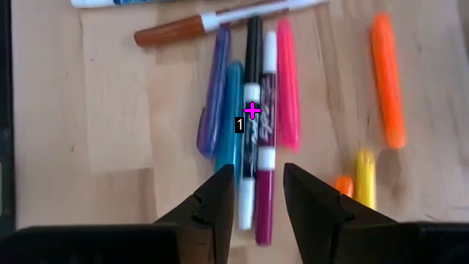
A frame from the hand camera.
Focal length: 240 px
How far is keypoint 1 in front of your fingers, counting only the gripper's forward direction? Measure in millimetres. ~51mm
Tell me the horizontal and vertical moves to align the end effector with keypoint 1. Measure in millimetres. 1mm left; 15mm up
